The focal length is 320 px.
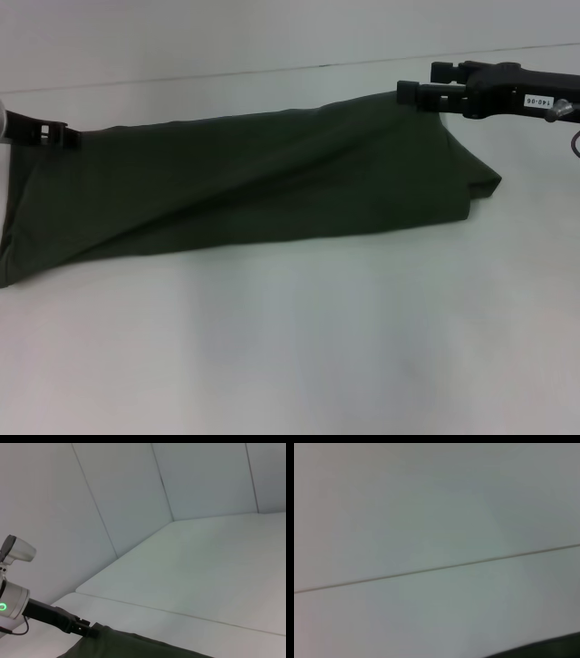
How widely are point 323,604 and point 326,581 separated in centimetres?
2.4

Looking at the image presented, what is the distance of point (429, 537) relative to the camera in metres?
0.33

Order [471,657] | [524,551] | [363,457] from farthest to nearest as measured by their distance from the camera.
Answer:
[363,457] > [524,551] > [471,657]

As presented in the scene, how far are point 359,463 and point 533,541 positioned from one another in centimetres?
23.0

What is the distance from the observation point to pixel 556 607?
0.28 meters

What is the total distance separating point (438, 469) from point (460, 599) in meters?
0.19

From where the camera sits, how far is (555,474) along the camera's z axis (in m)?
0.40

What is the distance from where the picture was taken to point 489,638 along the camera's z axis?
0.868 feet

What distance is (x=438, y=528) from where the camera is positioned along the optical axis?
0.34m

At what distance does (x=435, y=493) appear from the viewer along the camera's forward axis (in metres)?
0.37

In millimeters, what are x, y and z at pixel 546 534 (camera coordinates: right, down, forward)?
(114, -16, 337)

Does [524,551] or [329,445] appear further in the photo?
[329,445]

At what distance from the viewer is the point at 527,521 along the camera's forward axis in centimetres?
34.9

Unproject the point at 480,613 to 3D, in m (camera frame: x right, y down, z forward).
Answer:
(0.038, 0.055, 0.279)

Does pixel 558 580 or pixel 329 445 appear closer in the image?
pixel 558 580

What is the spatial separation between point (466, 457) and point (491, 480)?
5.3 centimetres

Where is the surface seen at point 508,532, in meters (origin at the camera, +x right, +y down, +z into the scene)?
(0.075, -0.019, 0.338)

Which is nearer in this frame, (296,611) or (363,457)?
(296,611)

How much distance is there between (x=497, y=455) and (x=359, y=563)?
23.3 cm

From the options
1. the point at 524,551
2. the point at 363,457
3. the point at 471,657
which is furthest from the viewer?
the point at 363,457

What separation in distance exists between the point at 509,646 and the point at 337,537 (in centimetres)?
19.7

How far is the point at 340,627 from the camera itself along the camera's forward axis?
26.8 centimetres

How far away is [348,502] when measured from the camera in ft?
1.18
